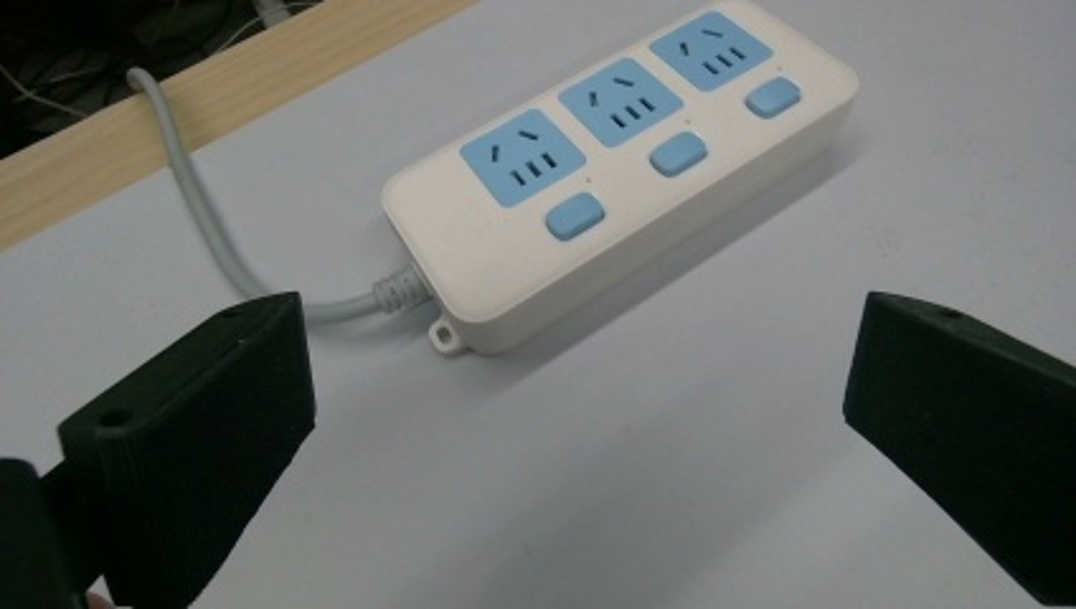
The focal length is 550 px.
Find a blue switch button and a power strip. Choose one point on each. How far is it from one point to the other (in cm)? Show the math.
Blue switch button: pixel (678, 156), depth ≈ 18.3 cm
Power strip: pixel (562, 196), depth ≈ 18.2 cm
Difference in the image plane ≈ 4.1 cm
Depth difference = 18.3 − 18.2 = 0.1 cm
Total distance = √(difference in the image plane² + depth difference²) = √(4.1² + 0.1²) = 4.1 cm
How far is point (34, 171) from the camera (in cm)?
28.4
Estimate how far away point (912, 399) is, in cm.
8.1
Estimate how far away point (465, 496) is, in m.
0.169
